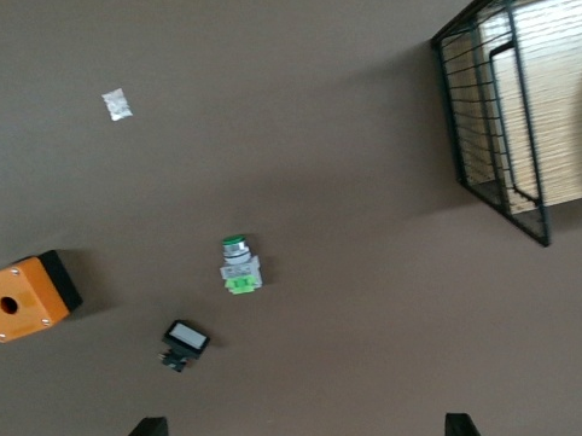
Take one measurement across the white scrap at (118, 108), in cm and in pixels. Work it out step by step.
Real size ≈ 3.2 cm
Edges: (111, 91), (122, 119)
Size in the image = √((122 − 111)² + (119 − 91)²) = 30 px
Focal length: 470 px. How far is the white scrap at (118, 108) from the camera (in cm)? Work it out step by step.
Depth = focal length × real size ÷ size in the image = 470 × 3.2 ÷ 30 = 50.1 cm
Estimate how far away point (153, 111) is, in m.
0.515
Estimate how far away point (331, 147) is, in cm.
52.2
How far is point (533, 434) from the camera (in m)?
0.627
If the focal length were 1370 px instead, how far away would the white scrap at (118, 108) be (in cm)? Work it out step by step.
Depth = focal length × real size ÷ size in the image = 1370 × 3.2 ÷ 30 = 146.1 cm
